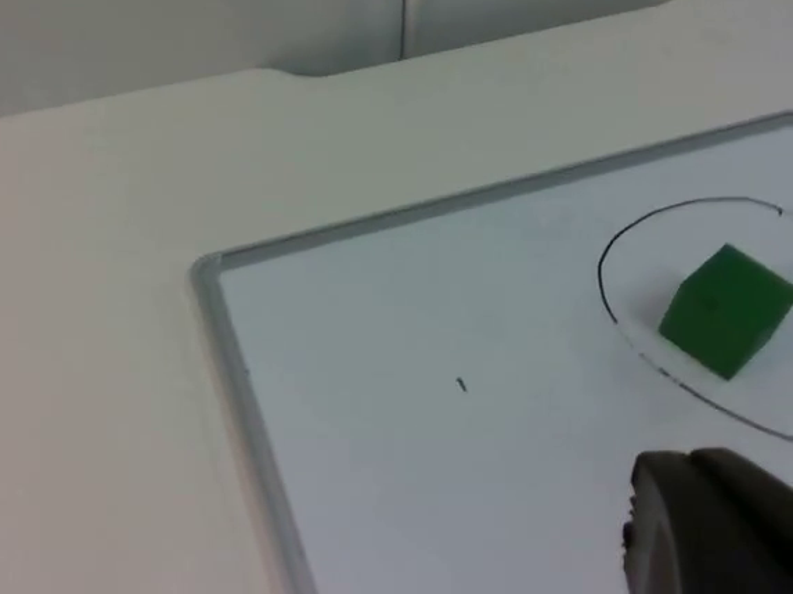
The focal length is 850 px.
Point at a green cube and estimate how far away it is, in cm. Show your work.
Pixel: (724, 310)
Edges: (693, 357), (759, 263)
Span in pixels = sqrt((759 - 693)^2 + (357 - 263)^2) = 115 px
Actual span ≈ 6.7 cm
Depth = focal length * actual span / span in pixels = 850 * 6.7 / 115 = 49.5 cm
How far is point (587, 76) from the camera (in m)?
0.702
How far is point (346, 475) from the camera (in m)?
0.470
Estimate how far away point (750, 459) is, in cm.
47.8
